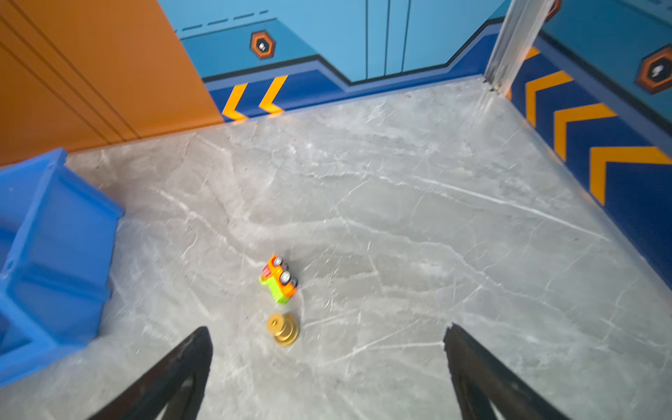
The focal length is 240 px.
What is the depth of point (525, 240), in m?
0.287
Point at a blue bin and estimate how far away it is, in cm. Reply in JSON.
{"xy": [59, 219], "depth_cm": 29.5}
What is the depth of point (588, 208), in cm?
29.7
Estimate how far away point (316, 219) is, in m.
0.343
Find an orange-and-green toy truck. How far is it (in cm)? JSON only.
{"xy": [276, 277], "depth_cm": 27.8}
